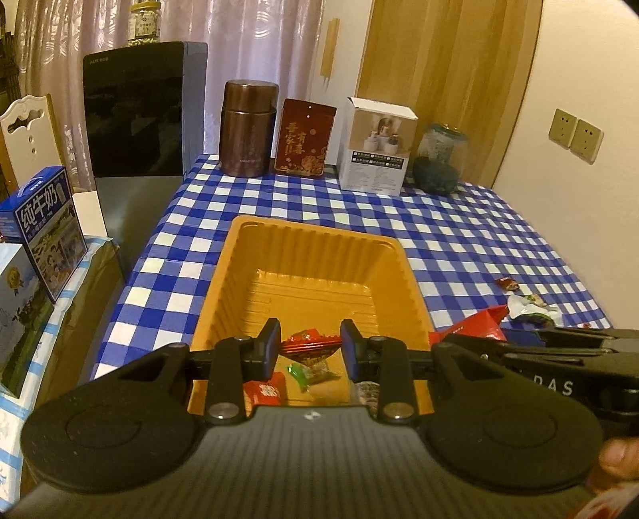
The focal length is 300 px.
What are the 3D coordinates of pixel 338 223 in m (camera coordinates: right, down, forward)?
(0.048, -0.049, 0.514)

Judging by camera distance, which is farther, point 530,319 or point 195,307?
point 530,319

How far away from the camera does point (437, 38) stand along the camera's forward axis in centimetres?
53.5

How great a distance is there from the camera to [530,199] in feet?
2.177

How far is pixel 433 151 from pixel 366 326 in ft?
1.579

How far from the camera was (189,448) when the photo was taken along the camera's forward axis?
46 mm

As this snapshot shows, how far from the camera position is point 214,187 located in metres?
0.546

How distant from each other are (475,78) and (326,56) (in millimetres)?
524

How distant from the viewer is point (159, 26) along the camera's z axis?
58.8 centimetres

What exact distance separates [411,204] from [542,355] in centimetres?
55.2

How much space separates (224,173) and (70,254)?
51.5 cm

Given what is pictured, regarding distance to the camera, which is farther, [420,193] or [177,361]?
[420,193]

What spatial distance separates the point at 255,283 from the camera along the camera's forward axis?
0.364 m

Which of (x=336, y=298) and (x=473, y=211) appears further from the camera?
(x=473, y=211)

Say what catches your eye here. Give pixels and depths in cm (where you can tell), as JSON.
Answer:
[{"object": "green candy", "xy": [310, 373], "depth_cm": 26.4}, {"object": "orange plastic tray", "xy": [315, 244], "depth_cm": 37.3}, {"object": "red candy wrapper", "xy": [310, 343]}]

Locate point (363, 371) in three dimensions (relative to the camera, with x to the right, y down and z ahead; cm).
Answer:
(1.8, 4.1, 9.5)

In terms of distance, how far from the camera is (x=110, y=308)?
81.4 cm

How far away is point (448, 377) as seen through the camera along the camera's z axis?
71 millimetres
